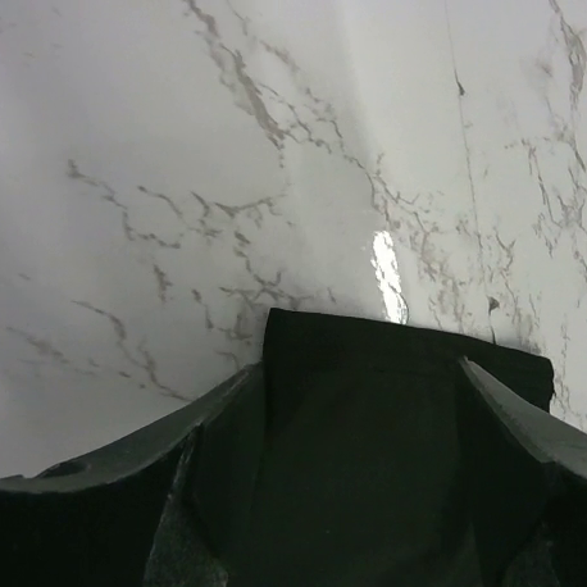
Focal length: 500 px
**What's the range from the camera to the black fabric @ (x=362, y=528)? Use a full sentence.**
The camera is separated from the black fabric @ (x=362, y=528) by 6.9 in.

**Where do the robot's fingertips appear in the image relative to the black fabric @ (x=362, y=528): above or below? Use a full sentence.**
The robot's fingertips appear above the black fabric @ (x=362, y=528) in the image.

